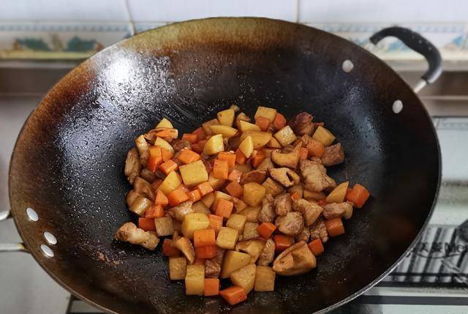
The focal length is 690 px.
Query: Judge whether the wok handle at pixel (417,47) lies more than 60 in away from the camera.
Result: nope
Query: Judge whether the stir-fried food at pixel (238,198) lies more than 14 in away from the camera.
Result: yep
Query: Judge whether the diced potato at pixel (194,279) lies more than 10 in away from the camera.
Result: yep
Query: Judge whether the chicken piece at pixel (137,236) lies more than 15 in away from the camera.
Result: yep
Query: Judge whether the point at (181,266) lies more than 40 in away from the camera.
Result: nope
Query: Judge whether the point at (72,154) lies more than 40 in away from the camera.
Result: nope
